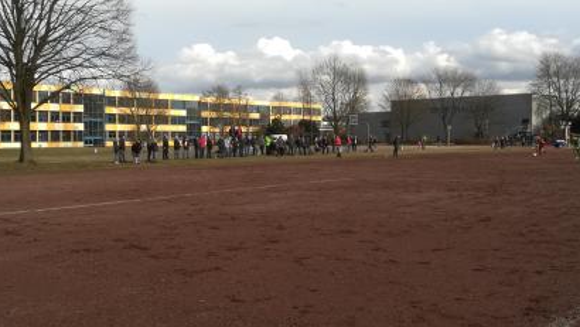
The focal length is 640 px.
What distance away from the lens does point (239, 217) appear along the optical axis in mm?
13756

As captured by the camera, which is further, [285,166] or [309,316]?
[285,166]

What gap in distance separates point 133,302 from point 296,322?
72.0 inches

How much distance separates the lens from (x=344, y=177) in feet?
85.4

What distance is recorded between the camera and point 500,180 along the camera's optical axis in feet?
76.5

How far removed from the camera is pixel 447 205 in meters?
15.3

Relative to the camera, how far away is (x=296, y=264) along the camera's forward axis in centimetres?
864

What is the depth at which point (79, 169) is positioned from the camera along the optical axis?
33.7m

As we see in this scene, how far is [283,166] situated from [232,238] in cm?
2538

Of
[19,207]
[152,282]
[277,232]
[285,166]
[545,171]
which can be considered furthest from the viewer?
[285,166]

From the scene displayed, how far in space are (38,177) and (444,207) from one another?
19384 millimetres

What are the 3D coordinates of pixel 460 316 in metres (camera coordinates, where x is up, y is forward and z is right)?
(-1.43, 6.11, 1.59)

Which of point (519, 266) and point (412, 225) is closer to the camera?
point (519, 266)

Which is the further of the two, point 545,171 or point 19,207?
point 545,171

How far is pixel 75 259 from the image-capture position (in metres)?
9.08

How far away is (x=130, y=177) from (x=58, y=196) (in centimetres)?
842

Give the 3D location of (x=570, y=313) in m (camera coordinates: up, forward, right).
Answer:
(-1.41, 6.16, 2.64)

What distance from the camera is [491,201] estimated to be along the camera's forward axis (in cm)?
1612

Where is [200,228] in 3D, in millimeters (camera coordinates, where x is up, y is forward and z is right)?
(-1211, 12038, -1676)

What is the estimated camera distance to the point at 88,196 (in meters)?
19.0

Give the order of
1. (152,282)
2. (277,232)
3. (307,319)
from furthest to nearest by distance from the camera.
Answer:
(277,232), (152,282), (307,319)

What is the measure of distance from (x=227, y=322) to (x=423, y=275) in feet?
9.44

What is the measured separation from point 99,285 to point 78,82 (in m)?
29.2
